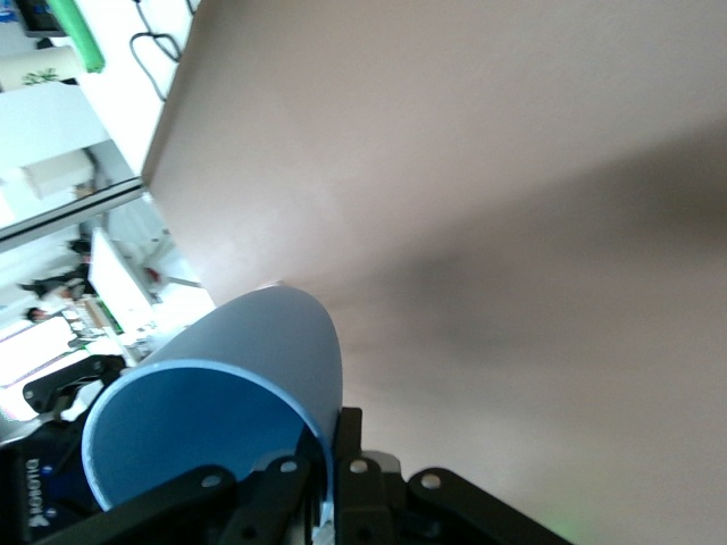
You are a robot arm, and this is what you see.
Operator: Please tell me whether point (680, 494) or point (544, 59) is farther from the camera.
Robot: Point (680, 494) is more distant.
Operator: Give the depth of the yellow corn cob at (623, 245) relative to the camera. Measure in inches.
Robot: The camera can't see the yellow corn cob from here.
Operator: Where in the image do you see the cup, and how far from the camera (in inches)?
Robot: (217, 392), 8.0 inches
